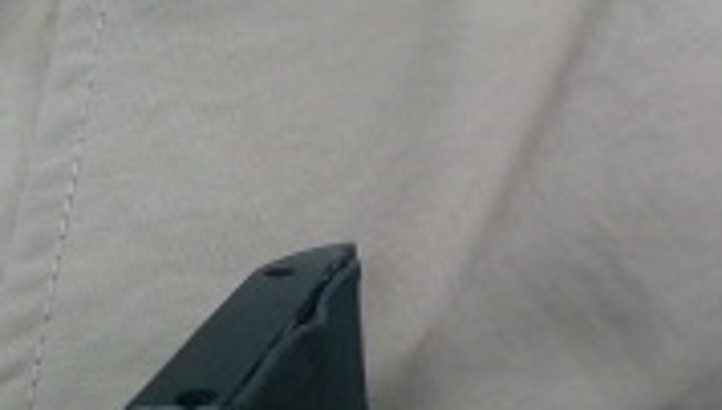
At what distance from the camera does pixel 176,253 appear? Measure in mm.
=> Looks like 110 mm.
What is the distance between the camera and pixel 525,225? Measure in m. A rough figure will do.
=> It's about 0.11 m away.
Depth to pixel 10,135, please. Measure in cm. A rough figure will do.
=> 13 cm or so.
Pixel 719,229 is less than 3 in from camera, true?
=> no
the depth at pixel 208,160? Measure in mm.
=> The camera is 121 mm from pixel 208,160.
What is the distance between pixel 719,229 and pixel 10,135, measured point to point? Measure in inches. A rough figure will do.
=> It comes to 4 in.
